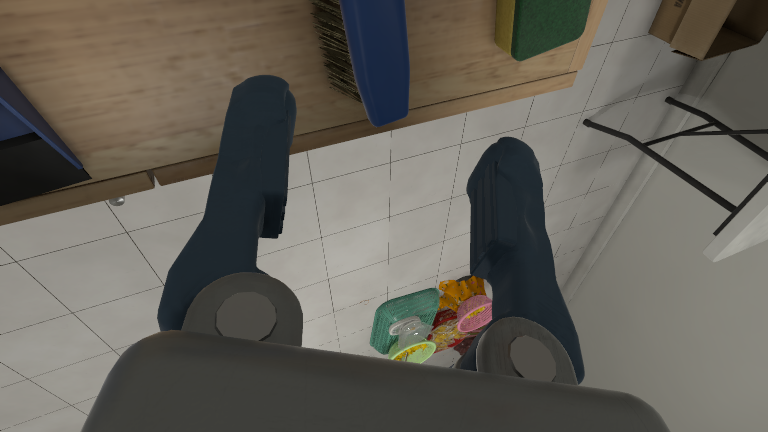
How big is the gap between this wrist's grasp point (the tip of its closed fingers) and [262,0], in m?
0.188

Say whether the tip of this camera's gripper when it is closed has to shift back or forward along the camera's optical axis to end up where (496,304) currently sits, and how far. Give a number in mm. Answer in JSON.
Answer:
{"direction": "back", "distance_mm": 27}

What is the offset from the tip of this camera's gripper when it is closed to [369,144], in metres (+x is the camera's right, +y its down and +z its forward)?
(-0.052, -0.226, 1.301)

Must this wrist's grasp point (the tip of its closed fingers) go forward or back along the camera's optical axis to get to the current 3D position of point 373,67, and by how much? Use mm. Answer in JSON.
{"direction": "forward", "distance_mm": 124}

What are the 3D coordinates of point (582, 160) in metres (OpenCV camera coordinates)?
(0.982, -0.275, 2.026)

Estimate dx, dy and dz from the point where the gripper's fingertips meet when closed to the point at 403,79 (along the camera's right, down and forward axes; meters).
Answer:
(0.011, -0.065, 0.139)

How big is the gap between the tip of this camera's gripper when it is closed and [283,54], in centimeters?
19.5

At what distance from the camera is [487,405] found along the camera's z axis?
50 mm

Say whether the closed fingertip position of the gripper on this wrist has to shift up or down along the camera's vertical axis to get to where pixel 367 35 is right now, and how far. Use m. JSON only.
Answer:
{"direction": "up", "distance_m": 0.079}

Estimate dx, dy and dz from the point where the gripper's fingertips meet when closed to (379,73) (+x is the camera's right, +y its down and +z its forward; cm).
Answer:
(-0.4, -6.5, 12.9)

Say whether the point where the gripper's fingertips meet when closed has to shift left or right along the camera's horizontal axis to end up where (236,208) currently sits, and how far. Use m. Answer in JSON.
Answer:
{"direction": "left", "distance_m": 0.030}

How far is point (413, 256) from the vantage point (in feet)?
6.668

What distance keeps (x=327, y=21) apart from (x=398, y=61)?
0.175ft

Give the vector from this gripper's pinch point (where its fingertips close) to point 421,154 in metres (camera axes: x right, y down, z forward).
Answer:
(0.141, -0.212, 1.435)

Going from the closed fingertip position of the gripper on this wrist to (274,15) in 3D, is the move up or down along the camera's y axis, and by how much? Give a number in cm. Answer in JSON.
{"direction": "up", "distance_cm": 10.6}

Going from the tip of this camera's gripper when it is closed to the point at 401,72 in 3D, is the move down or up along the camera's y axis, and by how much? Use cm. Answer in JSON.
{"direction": "up", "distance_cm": 6.8}

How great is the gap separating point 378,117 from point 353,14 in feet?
0.228

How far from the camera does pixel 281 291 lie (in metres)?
0.069

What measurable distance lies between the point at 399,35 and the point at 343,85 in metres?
0.068

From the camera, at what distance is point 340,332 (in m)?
2.284
